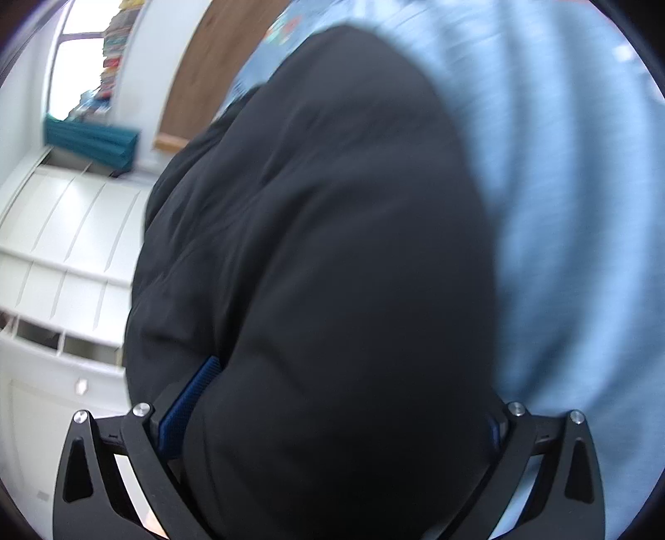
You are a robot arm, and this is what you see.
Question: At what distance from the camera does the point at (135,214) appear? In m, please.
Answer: about 1.348m

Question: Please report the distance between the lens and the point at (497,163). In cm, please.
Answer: about 8.1cm

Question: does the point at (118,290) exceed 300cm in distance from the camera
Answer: no

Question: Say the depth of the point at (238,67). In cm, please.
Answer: about 103.0cm

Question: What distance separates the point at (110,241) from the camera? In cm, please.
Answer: about 114.3cm

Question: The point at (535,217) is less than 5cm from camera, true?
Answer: no

